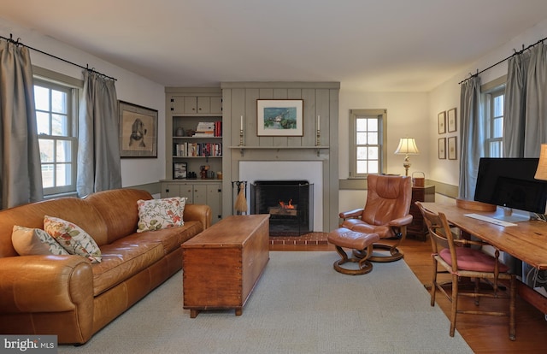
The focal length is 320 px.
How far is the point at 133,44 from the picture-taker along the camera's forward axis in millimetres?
3424

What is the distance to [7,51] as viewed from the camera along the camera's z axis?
2711mm

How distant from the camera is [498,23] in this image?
9.46 feet

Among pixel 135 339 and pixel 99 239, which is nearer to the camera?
pixel 135 339

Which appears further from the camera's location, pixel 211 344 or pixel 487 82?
pixel 487 82

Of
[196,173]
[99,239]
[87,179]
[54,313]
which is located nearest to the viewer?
[54,313]

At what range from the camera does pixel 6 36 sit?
2.81 metres

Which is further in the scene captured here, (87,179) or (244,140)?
(244,140)

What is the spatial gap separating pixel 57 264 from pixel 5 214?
0.84 m

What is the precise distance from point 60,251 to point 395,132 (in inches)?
202

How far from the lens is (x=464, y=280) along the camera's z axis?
3068 mm

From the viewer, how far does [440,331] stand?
223cm

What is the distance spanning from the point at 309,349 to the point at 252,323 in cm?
51

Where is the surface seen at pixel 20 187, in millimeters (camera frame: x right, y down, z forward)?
(-2184, 92, 2744)

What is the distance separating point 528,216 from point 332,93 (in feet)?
10.2

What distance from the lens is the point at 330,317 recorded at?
2445mm

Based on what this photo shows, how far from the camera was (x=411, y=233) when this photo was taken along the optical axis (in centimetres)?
476

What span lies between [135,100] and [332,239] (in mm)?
3432

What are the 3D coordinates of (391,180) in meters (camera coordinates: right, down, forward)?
(1.53, 0.05, 4.13)

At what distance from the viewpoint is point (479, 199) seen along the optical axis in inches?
117

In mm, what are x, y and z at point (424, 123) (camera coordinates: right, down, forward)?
(2652, -939, 5578)

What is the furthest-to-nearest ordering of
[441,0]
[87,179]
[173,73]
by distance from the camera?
[173,73] > [87,179] > [441,0]

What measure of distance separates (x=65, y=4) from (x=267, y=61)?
85.1 inches
